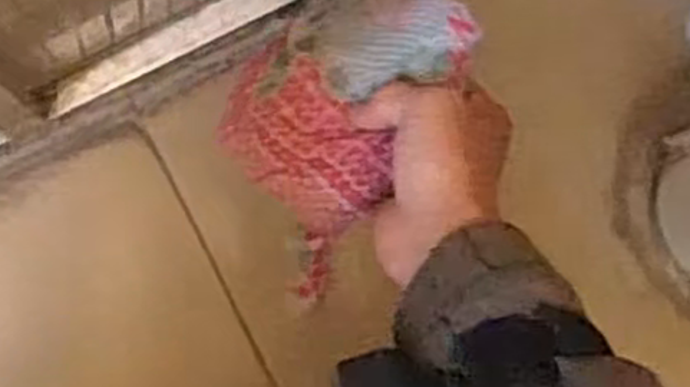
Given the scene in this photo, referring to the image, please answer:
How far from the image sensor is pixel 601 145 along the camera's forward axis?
0.850m

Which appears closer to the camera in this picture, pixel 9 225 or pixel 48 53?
pixel 48 53

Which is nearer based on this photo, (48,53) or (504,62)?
(48,53)

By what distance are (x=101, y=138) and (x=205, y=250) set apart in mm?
113

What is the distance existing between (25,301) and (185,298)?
0.380 ft

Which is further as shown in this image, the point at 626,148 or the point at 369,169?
the point at 626,148

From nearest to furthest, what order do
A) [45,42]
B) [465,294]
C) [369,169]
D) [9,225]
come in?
[465,294], [369,169], [45,42], [9,225]

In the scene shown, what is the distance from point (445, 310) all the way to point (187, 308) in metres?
0.370

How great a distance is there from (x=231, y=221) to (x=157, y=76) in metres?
0.120

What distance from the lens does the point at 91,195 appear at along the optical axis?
31.02 inches

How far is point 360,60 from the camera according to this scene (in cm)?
56.6

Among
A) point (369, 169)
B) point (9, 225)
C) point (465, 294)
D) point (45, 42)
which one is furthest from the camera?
point (9, 225)

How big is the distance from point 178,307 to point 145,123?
0.137 m

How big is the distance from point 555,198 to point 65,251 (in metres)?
0.376

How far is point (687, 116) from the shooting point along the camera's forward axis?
84.0cm

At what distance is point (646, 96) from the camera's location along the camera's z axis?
0.847 m

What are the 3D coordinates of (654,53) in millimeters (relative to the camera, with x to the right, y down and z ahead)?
(241, -110, 844)

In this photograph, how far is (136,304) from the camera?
0.792m

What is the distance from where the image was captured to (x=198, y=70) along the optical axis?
2.589 feet

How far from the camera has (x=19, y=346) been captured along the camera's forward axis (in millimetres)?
774

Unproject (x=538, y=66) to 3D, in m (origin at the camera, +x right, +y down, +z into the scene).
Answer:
(0.152, -0.100, 0.849)

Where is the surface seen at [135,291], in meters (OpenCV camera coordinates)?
(-0.154, 0.072, 0.792)

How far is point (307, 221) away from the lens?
1.869 ft
